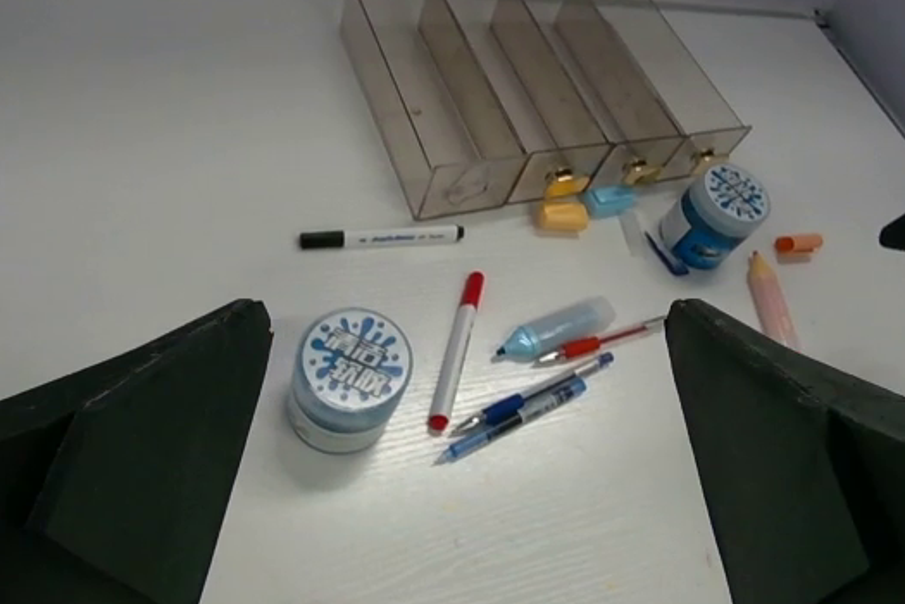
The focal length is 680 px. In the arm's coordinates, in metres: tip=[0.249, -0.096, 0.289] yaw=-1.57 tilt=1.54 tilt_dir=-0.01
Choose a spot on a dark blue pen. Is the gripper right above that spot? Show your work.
Dark blue pen: at (497, 411)
Going straight down, the gripper lands at: (332, 568)
Error right in the image ≈ 0.092 m
Error up in the image ≈ 0.098 m
Image right, in the arm's axes = (cos(yaw), sin(yaw)) = (cos(-1.57), sin(-1.57)) = (0.001, -1.000)
Image up, in the arm's axes = (-sin(yaw), cos(yaw)) = (1.000, 0.001)
Move = error right × image right + error up × image up = 0.092 × (0.001, -1.000) + 0.098 × (1.000, 0.001) = (0.098, -0.092) m
Goal = tip + move = (0.249, -0.096) + (0.098, -0.092) = (0.347, -0.188) m
Distance to move = √(0.098² + (-0.092)²) = 0.134 m
Lined up (within 0.02 m)? 0.134 ≥ 0.02, so no
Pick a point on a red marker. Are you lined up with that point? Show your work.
Red marker: at (474, 285)
Going straight down, the gripper lands at: (332, 568)
Error right in the image ≈ 0.076 m
Error up in the image ≈ 0.192 m
Image right, in the arm's axes = (cos(yaw), sin(yaw)) = (cos(-1.57), sin(-1.57)) = (0.001, -1.000)
Image up, in the arm's axes = (-sin(yaw), cos(yaw)) = (1.000, 0.001)
Move = error right × image right + error up × image up = 0.076 × (0.001, -1.000) + 0.192 × (1.000, 0.001) = (0.192, -0.076) m
Goal = tip + move = (0.249, -0.096) + (0.192, -0.076) = (0.441, -0.172) m
Distance to move = √(0.192² + (-0.076)²) = 0.206 m
Lined up (within 0.02 m)? 0.206 ≥ 0.02, so no
